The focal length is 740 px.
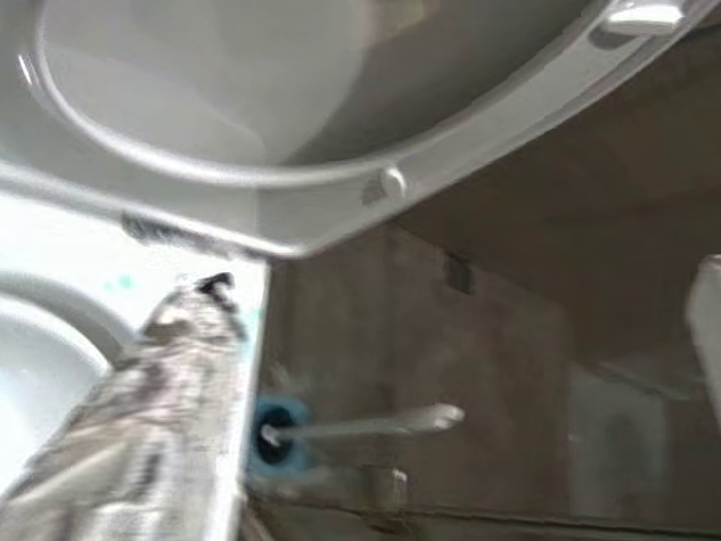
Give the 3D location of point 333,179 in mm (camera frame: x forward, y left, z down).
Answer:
(531, 19, -63)

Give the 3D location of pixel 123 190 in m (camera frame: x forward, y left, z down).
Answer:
(0.539, 0.166, -0.055)

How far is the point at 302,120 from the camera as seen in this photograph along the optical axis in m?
0.49

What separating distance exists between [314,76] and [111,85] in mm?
117

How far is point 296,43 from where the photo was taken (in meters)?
0.43

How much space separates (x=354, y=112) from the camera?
0.48 meters

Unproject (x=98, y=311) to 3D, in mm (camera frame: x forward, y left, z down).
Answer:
(575, 198, 32)

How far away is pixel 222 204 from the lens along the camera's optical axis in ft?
1.90

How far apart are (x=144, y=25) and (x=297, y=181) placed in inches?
6.42

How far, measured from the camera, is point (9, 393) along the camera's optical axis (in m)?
0.63

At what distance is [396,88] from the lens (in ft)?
1.50

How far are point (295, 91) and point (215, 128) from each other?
0.06 metres

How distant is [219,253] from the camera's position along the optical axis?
65.7 centimetres

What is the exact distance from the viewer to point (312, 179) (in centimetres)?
53.4

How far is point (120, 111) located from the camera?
1.514 feet
